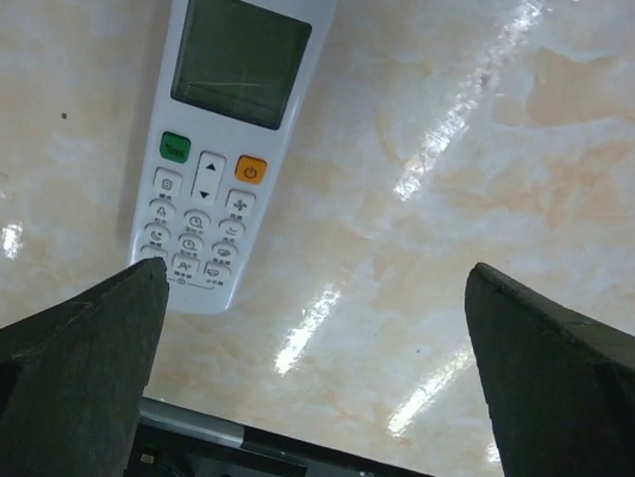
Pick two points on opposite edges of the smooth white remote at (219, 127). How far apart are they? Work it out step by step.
True size ≈ 4.5 cm
Edges: (152, 115), (288, 140)
Size in the image = √((288 - 152)² + (140 - 115)²) = 138 px
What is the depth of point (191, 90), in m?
0.16
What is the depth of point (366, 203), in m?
0.21
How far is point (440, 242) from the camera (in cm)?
22.5
